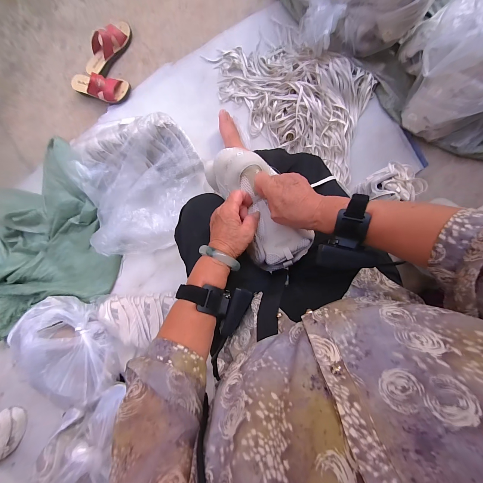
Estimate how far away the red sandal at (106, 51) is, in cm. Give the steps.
Edges: (106, 25), (106, 74)
True span ~ 18.3 cm
Span in pixels = 74 - 25 = 49 px
Focal length ~ 230 px
Depth = focal length * true span / span in pixels = 230 * 18.3 / 49 = 85.9 cm
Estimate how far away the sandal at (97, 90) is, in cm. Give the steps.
Edges: (71, 80), (128, 94)
True span ~ 22.0 cm
Span in pixels = sqrt((128 - 71)**2 + (94 - 80)**2) = 59 px
Depth = focal length * true span / span in pixels = 230 * 22.0 / 59 = 85.8 cm
